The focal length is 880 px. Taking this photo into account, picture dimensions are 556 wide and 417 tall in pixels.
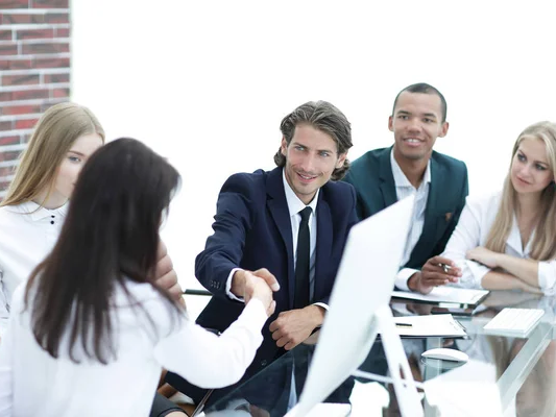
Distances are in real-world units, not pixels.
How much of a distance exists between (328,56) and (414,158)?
1.59 meters

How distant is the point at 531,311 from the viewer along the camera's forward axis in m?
2.95

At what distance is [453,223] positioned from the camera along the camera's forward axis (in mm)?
3777

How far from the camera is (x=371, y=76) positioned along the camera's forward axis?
5153 mm

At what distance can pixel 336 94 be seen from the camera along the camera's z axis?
5205 mm

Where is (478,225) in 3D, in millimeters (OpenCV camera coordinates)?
(805, 69, 3554)

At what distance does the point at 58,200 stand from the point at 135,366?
116cm

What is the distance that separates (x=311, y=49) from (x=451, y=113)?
0.89 meters

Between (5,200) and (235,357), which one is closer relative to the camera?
(235,357)

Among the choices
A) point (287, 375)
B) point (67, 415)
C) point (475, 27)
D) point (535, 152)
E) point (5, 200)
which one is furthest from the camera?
point (475, 27)

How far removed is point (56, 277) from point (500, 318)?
1.64 meters

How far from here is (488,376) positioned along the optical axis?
2298 millimetres

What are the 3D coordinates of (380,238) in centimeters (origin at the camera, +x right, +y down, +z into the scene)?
(19, 6, 167)

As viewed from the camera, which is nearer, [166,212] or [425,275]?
[166,212]

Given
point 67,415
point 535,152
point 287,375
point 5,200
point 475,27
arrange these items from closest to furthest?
point 67,415 < point 287,375 < point 5,200 < point 535,152 < point 475,27

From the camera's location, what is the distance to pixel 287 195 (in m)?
2.97

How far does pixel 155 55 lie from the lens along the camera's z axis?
17.5ft

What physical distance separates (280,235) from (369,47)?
2.47m

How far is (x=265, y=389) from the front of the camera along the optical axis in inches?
85.3

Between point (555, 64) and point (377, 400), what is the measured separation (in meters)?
3.26

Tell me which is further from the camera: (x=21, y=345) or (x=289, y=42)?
(x=289, y=42)

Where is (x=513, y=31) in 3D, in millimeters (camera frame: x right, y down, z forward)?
(1301, -976, 4876)

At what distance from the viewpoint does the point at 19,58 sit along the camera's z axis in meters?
4.41
